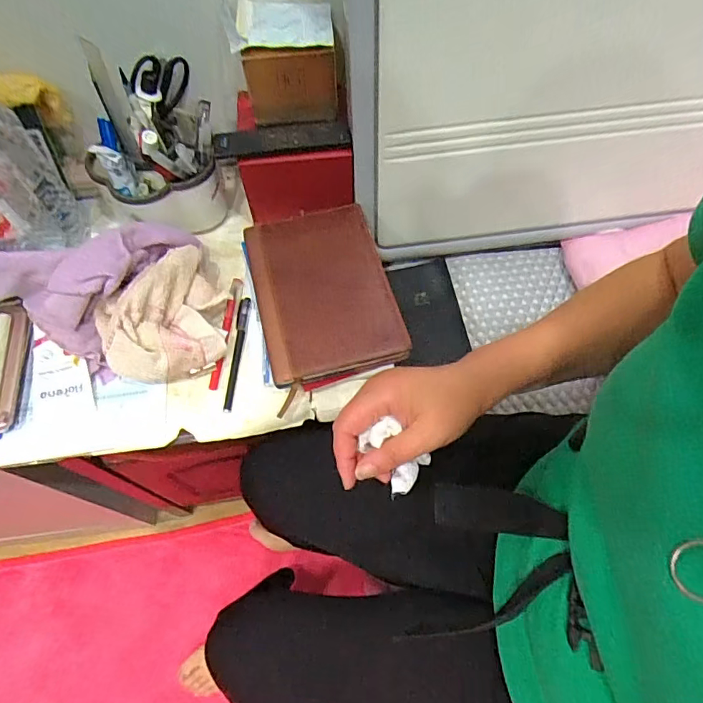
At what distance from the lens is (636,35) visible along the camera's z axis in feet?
1.677

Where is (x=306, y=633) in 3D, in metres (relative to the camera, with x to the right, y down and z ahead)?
(-0.047, 0.289, 0.482)

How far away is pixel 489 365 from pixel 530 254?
0.410m

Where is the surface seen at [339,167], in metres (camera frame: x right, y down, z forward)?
(-0.014, -0.214, 0.550)

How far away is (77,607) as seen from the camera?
93.6 centimetres

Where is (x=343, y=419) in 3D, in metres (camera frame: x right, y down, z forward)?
(-0.006, 0.052, 0.360)

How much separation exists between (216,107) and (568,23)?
40.9 cm

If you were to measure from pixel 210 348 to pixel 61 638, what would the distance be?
0.817m

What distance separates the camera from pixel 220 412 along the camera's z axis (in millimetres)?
502

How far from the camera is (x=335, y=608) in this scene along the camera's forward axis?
0.504m

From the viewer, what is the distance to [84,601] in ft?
3.082

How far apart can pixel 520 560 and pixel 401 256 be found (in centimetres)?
45.4

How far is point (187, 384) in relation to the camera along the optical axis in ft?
1.700

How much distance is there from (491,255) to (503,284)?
5.3cm

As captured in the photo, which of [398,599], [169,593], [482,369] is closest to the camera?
[482,369]

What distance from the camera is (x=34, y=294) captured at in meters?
0.510

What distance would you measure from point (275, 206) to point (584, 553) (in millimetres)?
492

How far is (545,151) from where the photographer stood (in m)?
0.573

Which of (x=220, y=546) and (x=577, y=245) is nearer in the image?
(x=577, y=245)

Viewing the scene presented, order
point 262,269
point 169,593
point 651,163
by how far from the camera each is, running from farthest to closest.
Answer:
point 169,593, point 651,163, point 262,269

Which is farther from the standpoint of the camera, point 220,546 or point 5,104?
point 220,546

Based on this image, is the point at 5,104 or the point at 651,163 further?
the point at 651,163

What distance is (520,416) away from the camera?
1.705ft
